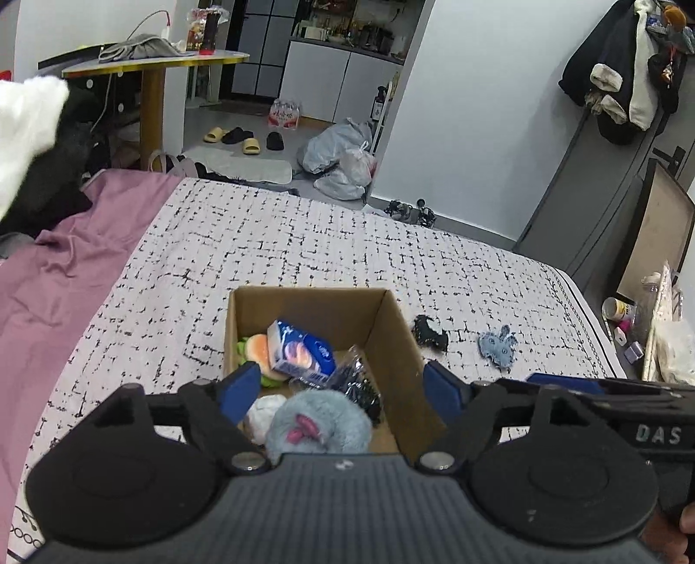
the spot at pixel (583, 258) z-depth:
1.147 metres
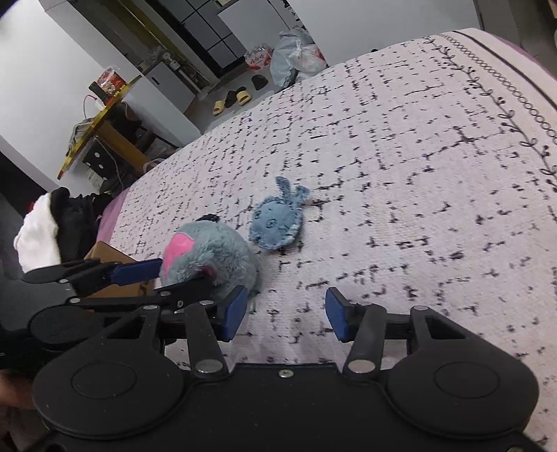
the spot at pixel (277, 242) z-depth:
0.226 metres
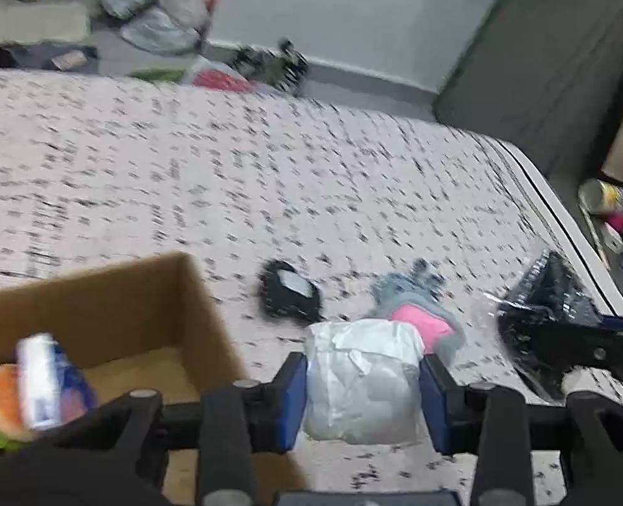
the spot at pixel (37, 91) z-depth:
0.439 metres
